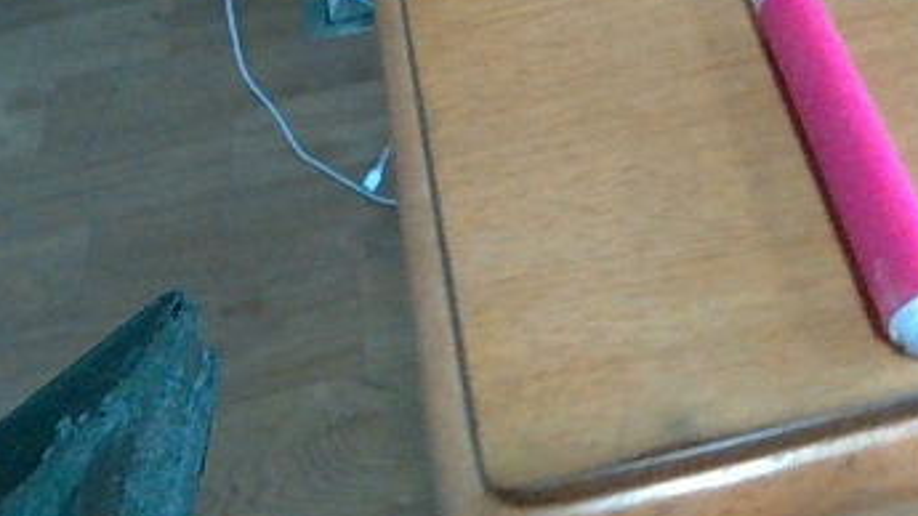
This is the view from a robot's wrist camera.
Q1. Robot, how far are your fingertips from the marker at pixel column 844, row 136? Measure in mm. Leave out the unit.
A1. 132

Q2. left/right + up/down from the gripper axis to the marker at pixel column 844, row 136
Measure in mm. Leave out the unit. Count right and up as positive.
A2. (56, -46)

